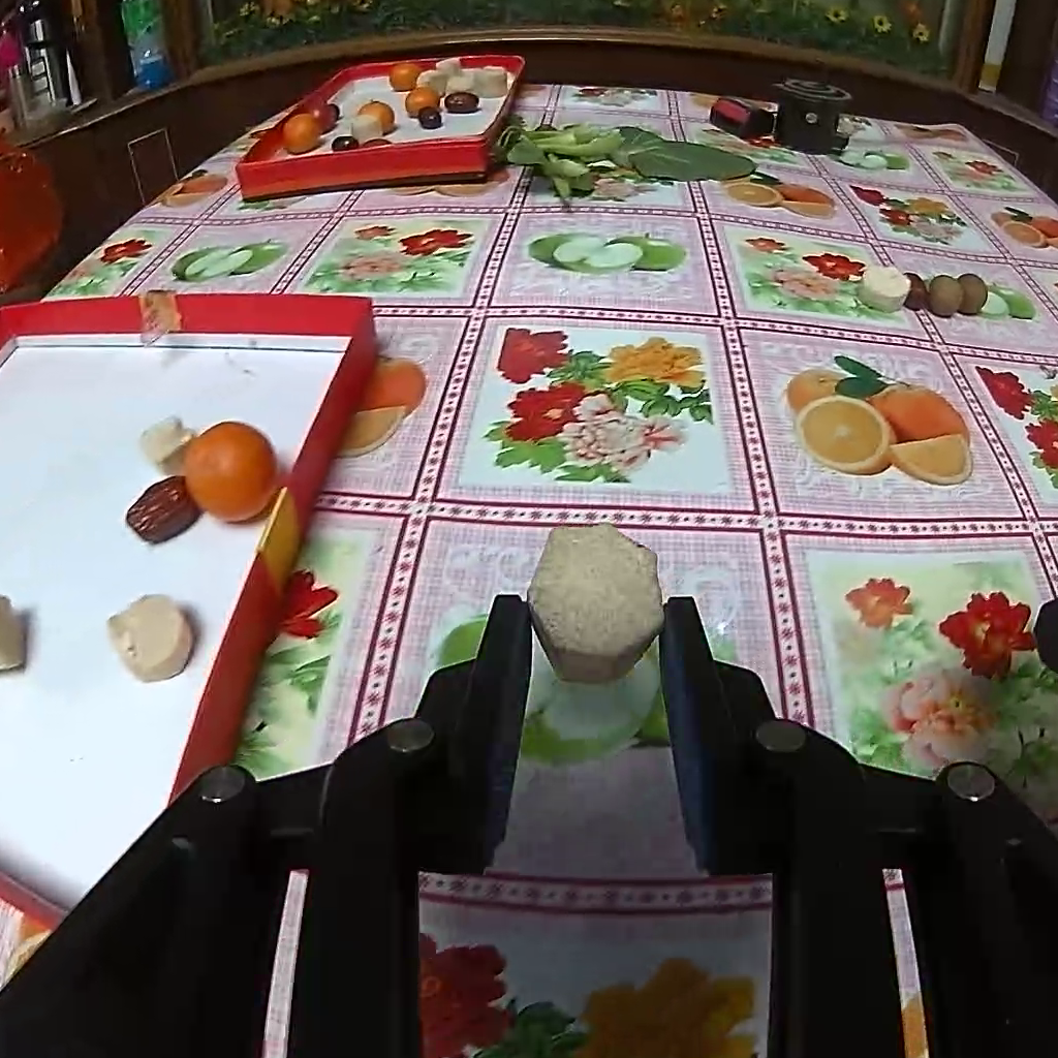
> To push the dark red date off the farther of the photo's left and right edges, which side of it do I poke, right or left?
Left
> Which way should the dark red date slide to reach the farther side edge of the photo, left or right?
Right
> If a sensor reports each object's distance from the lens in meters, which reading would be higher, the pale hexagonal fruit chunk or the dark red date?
The dark red date
